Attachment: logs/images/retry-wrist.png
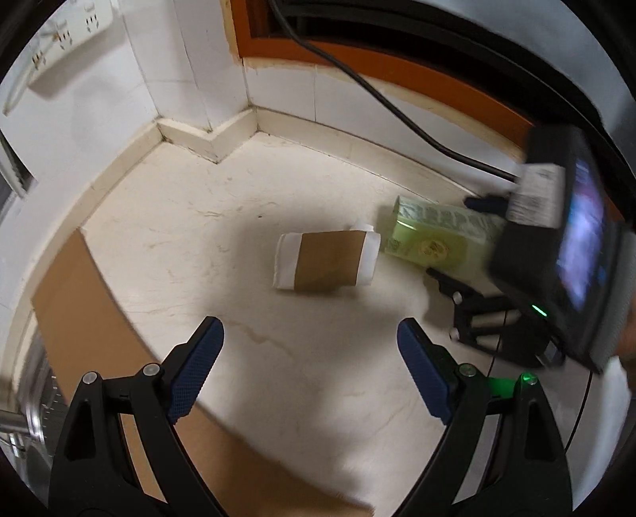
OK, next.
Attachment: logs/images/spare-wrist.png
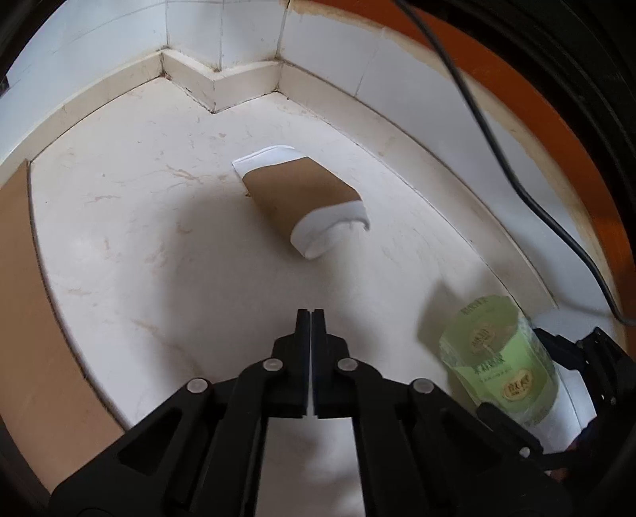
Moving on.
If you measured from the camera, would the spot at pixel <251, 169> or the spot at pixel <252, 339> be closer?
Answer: the spot at pixel <252, 339>
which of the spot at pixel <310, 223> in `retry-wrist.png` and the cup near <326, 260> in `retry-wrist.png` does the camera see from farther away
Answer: the spot at pixel <310, 223> in `retry-wrist.png`
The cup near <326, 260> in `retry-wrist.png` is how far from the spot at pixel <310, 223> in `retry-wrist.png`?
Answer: 70 mm
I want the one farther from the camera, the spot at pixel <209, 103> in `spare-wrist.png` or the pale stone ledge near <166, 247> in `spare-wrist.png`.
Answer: the spot at pixel <209, 103> in `spare-wrist.png`
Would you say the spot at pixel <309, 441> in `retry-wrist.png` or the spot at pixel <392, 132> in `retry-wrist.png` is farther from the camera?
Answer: the spot at pixel <392, 132> in `retry-wrist.png`
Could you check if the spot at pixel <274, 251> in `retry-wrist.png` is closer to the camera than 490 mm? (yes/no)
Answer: yes
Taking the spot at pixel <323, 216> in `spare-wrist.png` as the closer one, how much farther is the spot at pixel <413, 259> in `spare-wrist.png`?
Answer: 45 mm
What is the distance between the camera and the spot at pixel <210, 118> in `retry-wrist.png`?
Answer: 293 mm
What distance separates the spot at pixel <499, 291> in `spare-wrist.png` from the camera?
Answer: 204 mm
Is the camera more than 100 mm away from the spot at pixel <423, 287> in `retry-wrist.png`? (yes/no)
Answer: yes
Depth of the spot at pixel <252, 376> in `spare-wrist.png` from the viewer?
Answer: 74 mm
